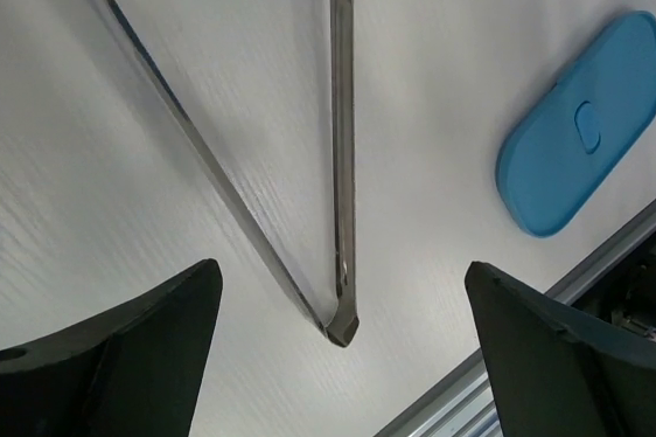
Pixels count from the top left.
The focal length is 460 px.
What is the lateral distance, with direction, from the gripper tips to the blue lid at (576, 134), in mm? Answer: right 169 millimetres
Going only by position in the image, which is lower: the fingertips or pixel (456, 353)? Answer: pixel (456, 353)
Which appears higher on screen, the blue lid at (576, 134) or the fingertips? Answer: the blue lid at (576, 134)
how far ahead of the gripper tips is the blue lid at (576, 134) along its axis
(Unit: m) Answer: 0.187 metres
